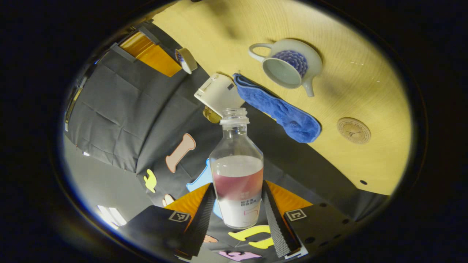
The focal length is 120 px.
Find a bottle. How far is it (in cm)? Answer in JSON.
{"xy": [236, 156], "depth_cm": 10.9}
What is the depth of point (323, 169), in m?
0.41
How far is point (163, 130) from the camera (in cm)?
58.7
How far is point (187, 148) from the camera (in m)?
0.58
